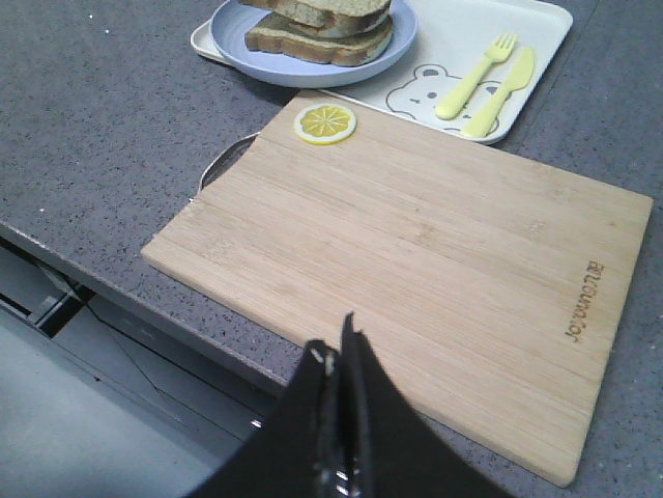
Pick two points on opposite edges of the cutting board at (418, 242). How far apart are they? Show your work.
Physical size ≈ 32.1 cm
Endpoints: (247, 150), (610, 345)
Size in the image = √((610 - 247)² + (345 - 150)²) = 412 px
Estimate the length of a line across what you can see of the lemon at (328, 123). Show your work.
Physical size ≈ 5.7 cm
Endpoints: (294, 123), (355, 123)
Size in the image = 355 - 294 = 61 px
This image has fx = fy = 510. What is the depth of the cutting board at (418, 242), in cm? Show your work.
Distance = focal length × physical size / size in the image = 510 × 32.1 / 412 = 39.7 cm
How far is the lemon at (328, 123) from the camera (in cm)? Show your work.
Distance = focal length × physical size / size in the image = 510 × 5.7 / 61 = 47.7 cm
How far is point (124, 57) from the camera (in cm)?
59.6
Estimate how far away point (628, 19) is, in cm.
59.7
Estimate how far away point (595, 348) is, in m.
0.33
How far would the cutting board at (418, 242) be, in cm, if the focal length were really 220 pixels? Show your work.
Distance = focal length × physical size / size in the image = 220 × 32.1 / 412 = 17.1 cm
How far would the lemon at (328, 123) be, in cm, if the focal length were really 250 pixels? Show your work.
Distance = focal length × physical size / size in the image = 250 × 5.7 / 61 = 23.4 cm
